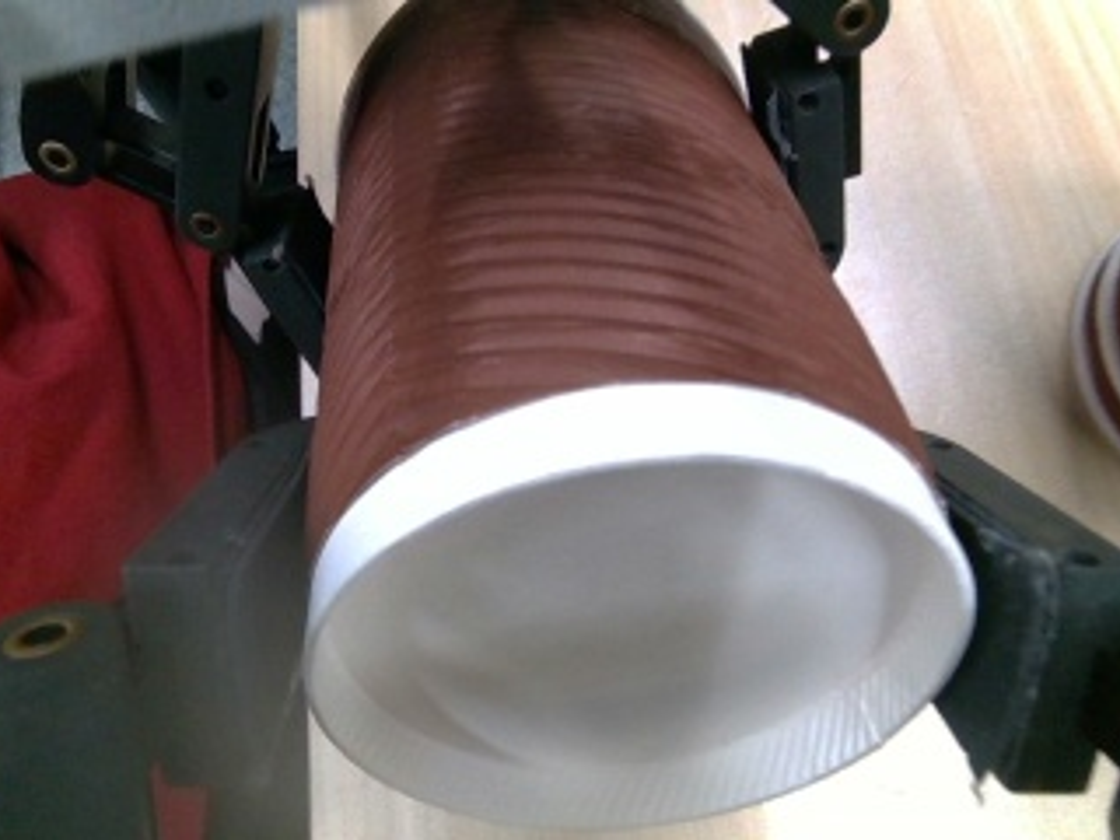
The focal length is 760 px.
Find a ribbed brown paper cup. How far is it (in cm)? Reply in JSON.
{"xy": [642, 607], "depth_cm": 6.9}
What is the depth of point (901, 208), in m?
0.20
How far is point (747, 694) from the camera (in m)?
0.08
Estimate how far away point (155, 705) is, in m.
0.07
